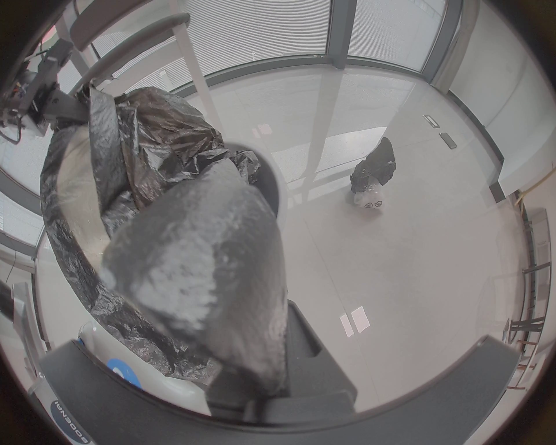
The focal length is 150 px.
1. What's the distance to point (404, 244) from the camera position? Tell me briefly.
Approximately 377 millimetres.
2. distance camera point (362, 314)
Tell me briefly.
Depth: 329 millimetres.
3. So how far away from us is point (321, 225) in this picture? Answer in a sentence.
Point (321, 225) sits about 411 millimetres away.
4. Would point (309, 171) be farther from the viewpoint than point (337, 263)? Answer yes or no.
Yes.
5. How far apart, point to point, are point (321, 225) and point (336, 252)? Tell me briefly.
Estimated: 86 millimetres.
